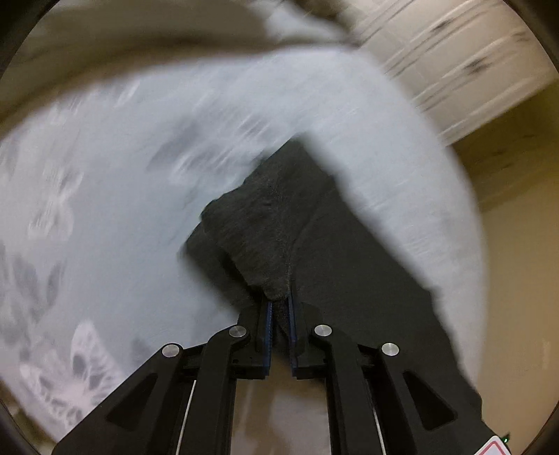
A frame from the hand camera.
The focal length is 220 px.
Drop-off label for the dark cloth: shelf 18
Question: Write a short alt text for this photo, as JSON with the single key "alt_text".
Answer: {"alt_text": "Black gripper fingers over a crumpled dark cloth on a pale surface with a floral pattern"}

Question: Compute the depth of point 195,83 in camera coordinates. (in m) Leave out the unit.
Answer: 0.202

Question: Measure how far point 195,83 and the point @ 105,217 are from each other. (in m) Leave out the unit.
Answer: 0.193

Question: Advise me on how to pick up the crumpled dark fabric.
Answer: Pinch a raised fold of the fabric firmly and lift it slowly so it doesn't snag or drag the patterned cover underneath.

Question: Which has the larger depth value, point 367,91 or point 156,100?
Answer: point 367,91

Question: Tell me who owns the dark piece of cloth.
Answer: The photo can't show who owns the dark cloth, so I can't tell.

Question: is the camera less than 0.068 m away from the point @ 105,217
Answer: No.

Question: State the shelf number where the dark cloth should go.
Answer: The dark cloth should go on shelf 18.

